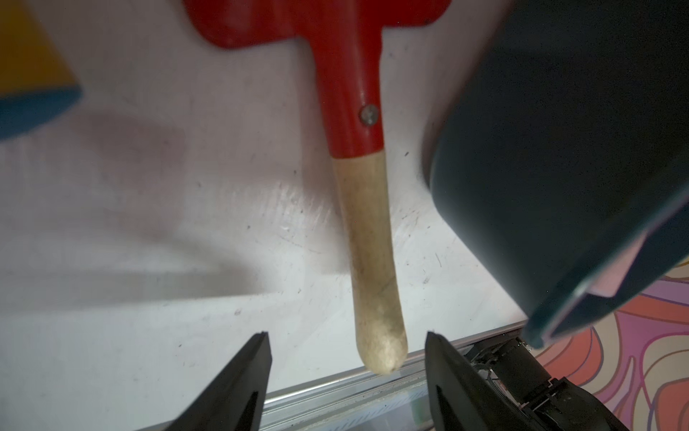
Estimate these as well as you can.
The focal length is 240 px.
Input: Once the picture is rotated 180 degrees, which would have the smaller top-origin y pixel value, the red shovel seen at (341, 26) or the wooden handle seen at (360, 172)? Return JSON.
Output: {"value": "the wooden handle"}
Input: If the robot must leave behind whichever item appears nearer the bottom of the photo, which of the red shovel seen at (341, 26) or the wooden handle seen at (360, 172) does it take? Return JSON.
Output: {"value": "the red shovel"}
